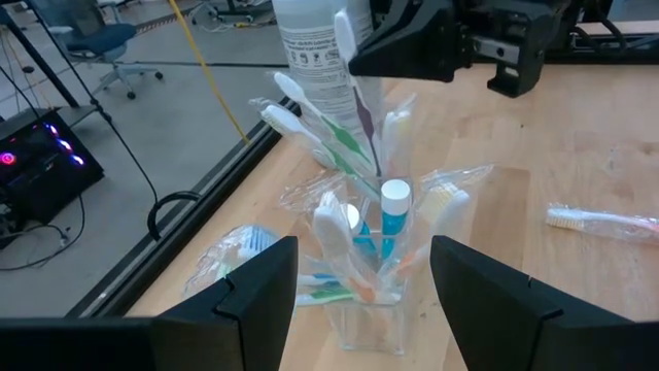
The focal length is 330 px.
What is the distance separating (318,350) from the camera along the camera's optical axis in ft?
0.903

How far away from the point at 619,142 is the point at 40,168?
2484mm

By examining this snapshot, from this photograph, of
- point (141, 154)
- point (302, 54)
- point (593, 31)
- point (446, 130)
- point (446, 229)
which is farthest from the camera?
point (141, 154)

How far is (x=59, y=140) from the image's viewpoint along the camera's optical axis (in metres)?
1.939

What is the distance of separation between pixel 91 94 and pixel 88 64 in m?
0.647

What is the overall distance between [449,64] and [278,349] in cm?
23.2

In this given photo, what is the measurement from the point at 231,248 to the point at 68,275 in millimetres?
1906

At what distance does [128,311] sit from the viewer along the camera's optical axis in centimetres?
33.6

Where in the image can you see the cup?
(372,308)

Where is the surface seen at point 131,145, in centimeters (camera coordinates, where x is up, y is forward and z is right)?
(30.9, 238.7, -144.9)

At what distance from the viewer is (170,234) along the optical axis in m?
0.386

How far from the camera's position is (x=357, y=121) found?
1.287 ft

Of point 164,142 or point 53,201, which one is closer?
point 53,201

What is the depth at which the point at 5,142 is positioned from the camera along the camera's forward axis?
68.55 inches

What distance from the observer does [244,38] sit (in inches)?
145.16

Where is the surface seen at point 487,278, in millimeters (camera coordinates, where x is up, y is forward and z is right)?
(-20, 74, 35)

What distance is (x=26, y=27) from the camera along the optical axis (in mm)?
2408

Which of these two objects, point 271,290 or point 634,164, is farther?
point 634,164
